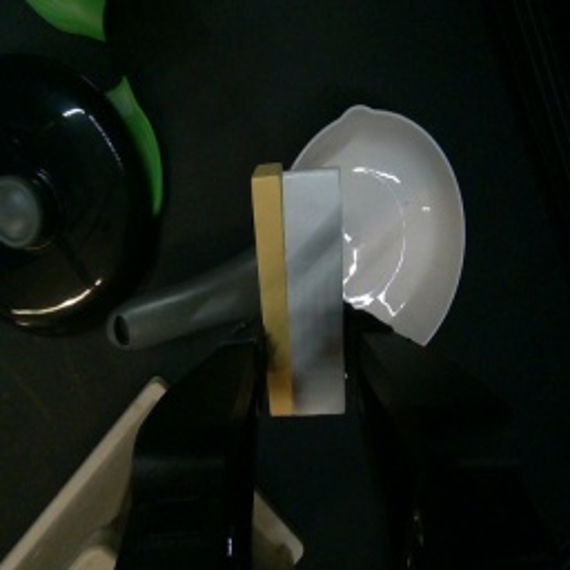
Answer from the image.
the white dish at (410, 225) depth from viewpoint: 27.0 centimetres.
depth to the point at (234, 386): 9.0 centimetres.
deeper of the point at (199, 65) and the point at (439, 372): The point at (199, 65).
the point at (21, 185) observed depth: 17.2 centimetres.
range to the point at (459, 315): 29.7 centimetres.
